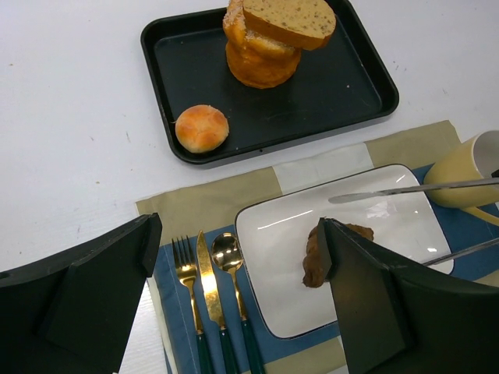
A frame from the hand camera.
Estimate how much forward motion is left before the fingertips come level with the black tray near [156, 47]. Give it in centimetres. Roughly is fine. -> roughly 37 centimetres
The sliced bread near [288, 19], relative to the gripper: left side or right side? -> right
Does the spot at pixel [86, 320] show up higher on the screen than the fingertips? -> no
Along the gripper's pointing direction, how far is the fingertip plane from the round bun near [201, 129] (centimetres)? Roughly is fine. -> roughly 22 centimetres
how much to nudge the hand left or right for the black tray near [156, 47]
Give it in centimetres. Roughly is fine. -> left 14 centimetres
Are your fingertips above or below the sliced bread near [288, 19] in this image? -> below
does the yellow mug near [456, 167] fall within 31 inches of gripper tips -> yes
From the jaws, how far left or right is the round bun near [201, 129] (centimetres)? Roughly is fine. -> left 6 centimetres
